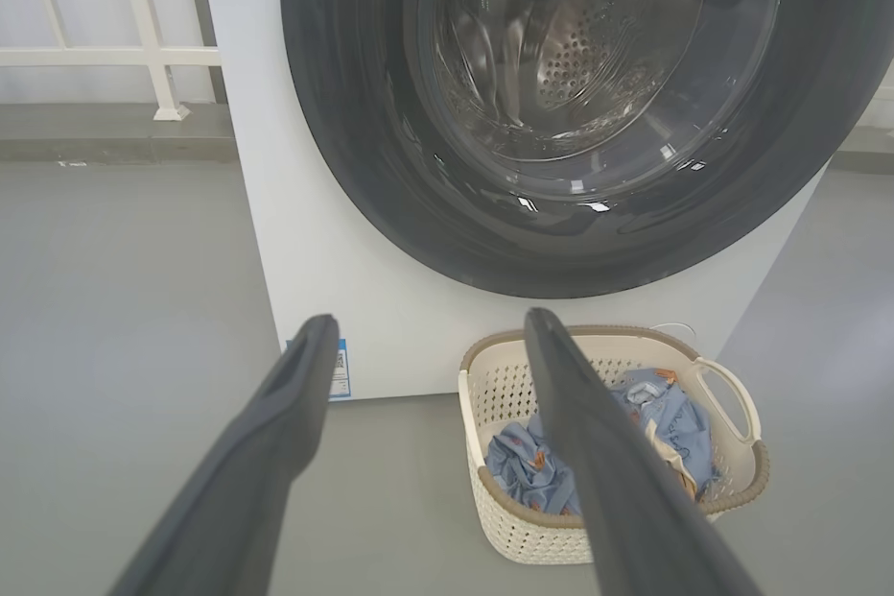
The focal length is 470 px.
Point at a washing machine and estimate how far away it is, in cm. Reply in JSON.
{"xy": [553, 85], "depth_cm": 45.6}
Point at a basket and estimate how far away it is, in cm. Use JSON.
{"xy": [536, 539], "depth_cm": 43.2}
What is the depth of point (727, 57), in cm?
42.6
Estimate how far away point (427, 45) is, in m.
0.384
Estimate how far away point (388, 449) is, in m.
0.590
